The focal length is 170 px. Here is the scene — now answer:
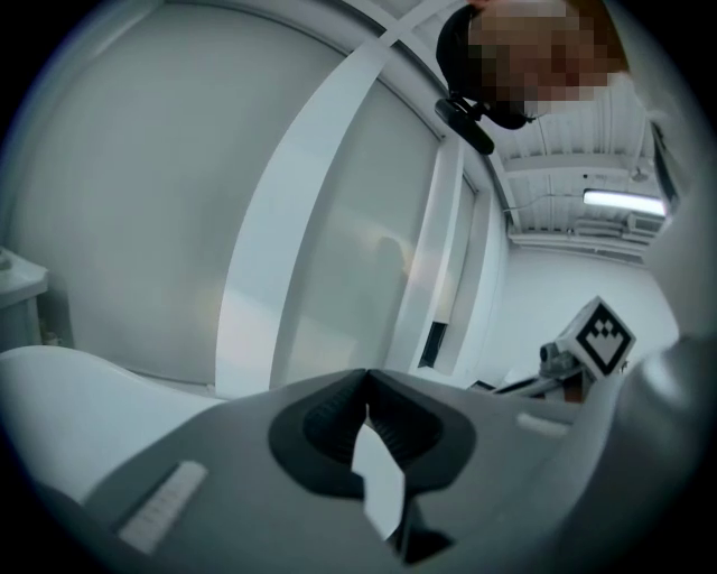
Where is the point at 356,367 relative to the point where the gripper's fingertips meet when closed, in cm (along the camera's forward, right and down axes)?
(97.3, -3.8, 49.8)

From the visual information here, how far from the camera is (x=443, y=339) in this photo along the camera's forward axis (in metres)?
1.81

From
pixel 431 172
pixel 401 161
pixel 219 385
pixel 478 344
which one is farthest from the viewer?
pixel 478 344

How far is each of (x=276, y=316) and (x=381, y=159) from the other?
1087mm

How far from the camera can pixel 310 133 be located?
522mm

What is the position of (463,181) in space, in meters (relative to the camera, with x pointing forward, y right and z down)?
(1.615, 1.198, -1.242)

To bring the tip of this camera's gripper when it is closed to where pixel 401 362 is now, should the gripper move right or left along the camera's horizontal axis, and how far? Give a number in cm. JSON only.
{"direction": "right", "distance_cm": 28.3}

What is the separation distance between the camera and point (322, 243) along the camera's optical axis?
2.670 ft

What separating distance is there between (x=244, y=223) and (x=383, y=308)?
0.93 meters

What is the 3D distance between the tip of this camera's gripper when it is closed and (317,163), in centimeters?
73.0

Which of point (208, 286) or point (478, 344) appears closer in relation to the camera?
point (208, 286)

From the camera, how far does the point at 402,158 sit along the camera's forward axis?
3.389ft

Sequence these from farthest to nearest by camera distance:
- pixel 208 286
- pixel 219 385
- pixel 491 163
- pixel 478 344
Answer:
pixel 478 344 → pixel 491 163 → pixel 208 286 → pixel 219 385

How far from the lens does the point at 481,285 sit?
1.70 meters

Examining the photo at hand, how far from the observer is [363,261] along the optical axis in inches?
38.60

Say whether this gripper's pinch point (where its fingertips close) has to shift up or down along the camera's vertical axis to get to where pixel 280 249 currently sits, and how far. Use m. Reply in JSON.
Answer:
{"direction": "up", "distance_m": 0.183}

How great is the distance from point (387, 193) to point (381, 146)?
33.0 cm

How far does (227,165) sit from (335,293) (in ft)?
2.59

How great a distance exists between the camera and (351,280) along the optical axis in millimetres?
950

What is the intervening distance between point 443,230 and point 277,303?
116.6 cm

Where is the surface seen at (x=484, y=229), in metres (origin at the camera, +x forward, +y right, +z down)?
(1.722, 1.494, -0.695)

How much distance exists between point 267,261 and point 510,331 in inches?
141.22

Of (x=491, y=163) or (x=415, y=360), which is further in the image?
(x=491, y=163)

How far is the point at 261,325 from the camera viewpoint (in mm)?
547

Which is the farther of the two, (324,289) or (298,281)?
(324,289)

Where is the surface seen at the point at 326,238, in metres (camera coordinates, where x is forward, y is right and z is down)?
(0.824, -0.175, -0.244)

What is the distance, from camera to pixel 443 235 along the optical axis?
3.703ft
